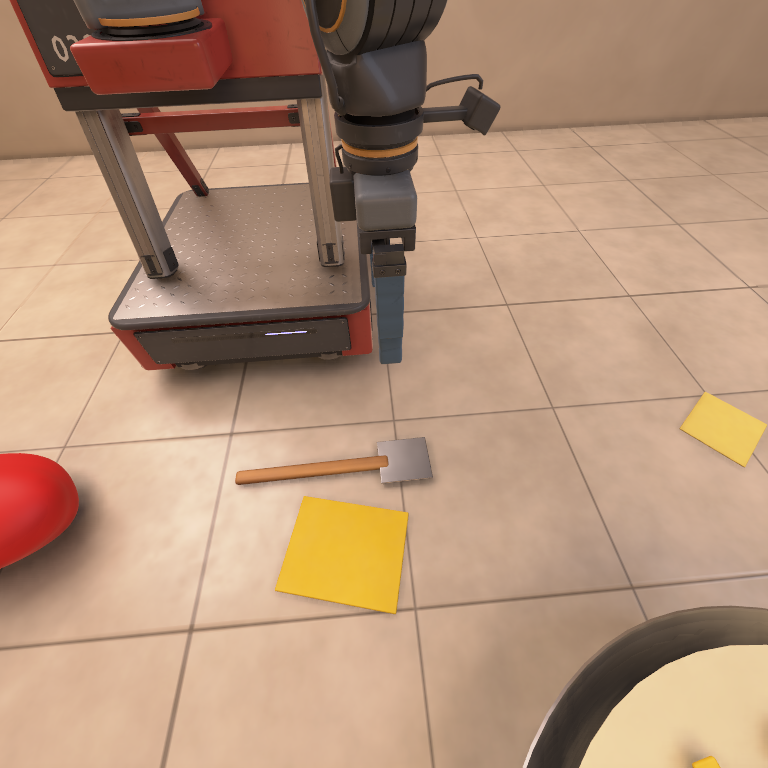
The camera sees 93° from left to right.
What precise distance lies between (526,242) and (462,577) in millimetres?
1050

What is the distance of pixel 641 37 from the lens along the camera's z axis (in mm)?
1584

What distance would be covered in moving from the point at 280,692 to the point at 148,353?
2.201ft

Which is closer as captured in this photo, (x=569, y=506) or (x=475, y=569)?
(x=475, y=569)

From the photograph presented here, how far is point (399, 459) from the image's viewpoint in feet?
2.357

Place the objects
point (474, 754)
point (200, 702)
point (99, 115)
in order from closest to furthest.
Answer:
point (474, 754) → point (200, 702) → point (99, 115)

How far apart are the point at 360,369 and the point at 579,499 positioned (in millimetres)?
529

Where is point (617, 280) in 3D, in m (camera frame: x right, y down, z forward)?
(0.686, -0.304, 1.068)

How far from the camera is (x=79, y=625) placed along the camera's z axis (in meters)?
0.569

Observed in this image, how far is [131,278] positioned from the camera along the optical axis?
31.90 inches

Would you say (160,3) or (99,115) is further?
(99,115)

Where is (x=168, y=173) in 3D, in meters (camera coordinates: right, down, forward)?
(-0.955, -0.932, 1.609)

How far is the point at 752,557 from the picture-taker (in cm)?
60.5

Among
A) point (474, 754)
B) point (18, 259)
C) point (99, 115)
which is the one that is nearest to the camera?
point (474, 754)

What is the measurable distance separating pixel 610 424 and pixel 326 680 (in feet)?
2.302

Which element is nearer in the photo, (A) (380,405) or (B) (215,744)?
(B) (215,744)

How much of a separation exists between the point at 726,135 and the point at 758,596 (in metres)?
2.169

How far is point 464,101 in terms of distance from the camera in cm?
29.4

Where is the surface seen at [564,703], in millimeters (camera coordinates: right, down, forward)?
(203, 359, 408)

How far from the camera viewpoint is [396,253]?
29.2 cm

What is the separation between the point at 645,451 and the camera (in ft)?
2.390

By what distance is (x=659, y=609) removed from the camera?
564 mm

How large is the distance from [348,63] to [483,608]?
67.7cm
